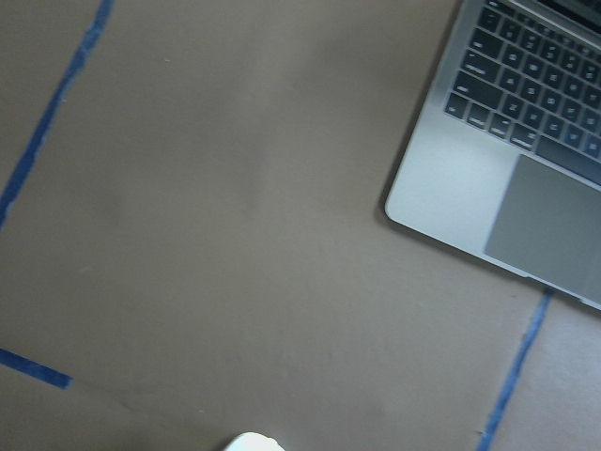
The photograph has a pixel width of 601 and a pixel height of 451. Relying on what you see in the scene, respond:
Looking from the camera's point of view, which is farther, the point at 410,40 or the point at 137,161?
the point at 410,40

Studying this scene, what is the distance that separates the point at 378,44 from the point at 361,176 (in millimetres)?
103

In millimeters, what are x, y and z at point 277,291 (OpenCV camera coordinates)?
(-17, 47, 323)

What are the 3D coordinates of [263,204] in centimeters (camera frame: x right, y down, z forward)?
(-2.8, -1.7, 32.2)

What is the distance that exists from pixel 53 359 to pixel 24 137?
0.15 m

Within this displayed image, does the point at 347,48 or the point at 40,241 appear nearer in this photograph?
the point at 40,241

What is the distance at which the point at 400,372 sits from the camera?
335 millimetres

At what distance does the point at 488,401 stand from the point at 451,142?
206 mm

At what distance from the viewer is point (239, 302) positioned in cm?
31.9

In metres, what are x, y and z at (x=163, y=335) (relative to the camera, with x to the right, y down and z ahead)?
(-0.098, 0.077, 0.311)

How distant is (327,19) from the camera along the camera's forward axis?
33.1cm

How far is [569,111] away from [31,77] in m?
0.41

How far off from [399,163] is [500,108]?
0.09 meters

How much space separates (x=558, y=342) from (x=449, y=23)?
0.887ft

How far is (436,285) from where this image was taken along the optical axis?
13.36 inches

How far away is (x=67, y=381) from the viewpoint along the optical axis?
30.2 cm

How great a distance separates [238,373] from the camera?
1.044 ft

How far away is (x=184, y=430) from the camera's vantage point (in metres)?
0.31

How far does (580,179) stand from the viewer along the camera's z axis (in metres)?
0.35

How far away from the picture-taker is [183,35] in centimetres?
31.6
